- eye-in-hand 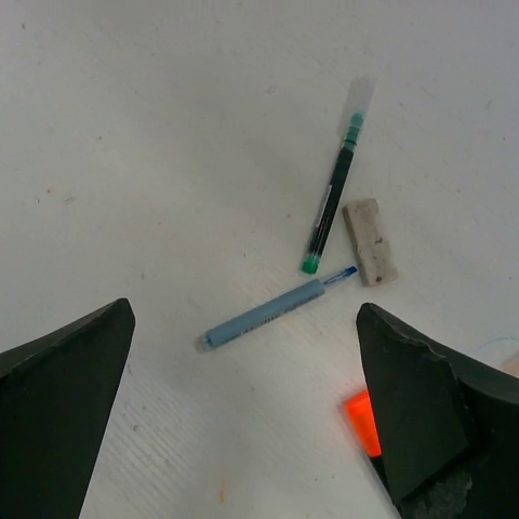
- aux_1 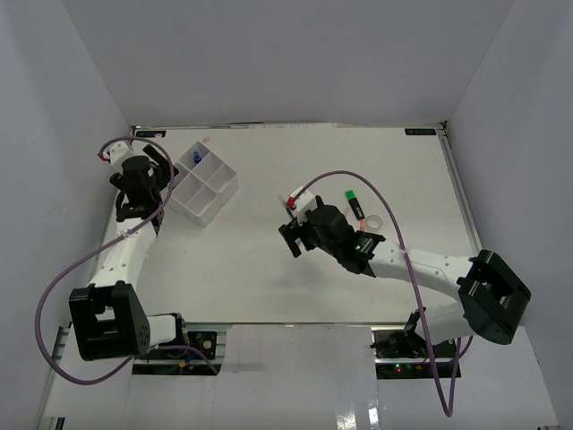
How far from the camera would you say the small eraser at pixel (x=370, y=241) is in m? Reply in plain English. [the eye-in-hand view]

Relative to the camera, the small eraser at pixel (x=370, y=241) sits at a depth of 0.265 m.

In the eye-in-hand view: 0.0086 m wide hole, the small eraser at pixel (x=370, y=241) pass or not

no

